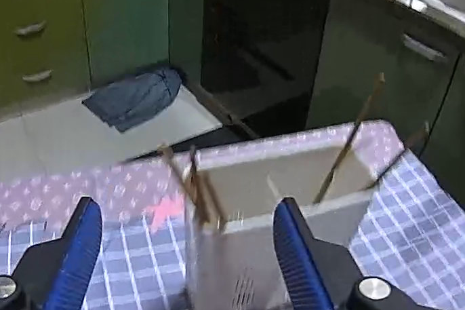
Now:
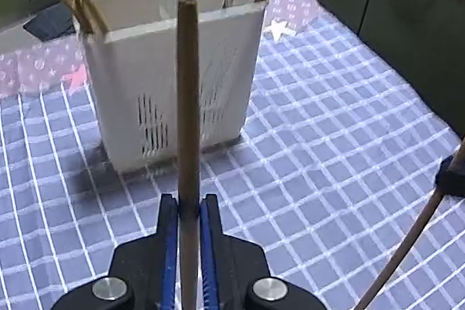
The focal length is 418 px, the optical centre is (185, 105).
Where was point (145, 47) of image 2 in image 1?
[259, 235]
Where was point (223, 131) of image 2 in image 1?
hidden
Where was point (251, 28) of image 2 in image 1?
[359, 212]
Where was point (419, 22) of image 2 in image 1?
out of view
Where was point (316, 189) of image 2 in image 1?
out of view
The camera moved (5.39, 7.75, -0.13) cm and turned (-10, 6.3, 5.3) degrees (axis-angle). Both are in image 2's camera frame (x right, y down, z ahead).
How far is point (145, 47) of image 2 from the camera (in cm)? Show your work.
Same point in image 1: (259, 235)
Lens distortion: too large to triangulate
Depth by eye ~ 29.3 cm
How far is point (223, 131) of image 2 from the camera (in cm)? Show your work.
Same point in image 1: hidden, so can't triangulate
Depth by eye ~ 40.6 cm
